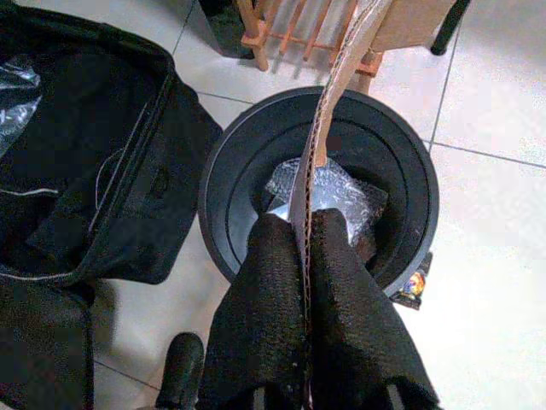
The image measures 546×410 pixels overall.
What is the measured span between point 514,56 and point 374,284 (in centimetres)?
73.7

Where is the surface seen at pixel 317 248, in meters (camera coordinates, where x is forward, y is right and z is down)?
(0.077, 0.010, 0.011)

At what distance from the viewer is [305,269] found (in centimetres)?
7.3

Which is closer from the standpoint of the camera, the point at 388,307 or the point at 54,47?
the point at 388,307

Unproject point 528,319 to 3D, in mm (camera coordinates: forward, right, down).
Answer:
(514, 386, 180)

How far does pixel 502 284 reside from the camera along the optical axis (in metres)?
0.532

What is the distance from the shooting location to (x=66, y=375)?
481mm

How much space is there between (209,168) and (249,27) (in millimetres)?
310

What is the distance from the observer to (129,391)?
59.1cm

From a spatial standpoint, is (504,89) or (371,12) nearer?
(371,12)

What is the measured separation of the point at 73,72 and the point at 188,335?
0.461 m

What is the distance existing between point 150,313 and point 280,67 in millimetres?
520

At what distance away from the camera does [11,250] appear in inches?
16.91

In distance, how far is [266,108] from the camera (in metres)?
0.384

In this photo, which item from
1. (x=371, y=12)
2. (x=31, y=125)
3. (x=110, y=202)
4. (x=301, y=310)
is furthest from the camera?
(x=31, y=125)

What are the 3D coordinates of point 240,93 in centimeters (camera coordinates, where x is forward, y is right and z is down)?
(67.1, -6.3, -20.8)

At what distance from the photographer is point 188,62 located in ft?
2.318

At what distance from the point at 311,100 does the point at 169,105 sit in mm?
190

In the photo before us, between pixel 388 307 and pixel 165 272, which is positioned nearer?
pixel 388 307

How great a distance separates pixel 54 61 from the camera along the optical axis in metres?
0.551

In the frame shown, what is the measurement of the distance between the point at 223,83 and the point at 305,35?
0.612 feet

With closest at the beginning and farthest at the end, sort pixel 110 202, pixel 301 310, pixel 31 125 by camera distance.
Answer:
pixel 301 310
pixel 110 202
pixel 31 125

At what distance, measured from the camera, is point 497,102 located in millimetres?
601
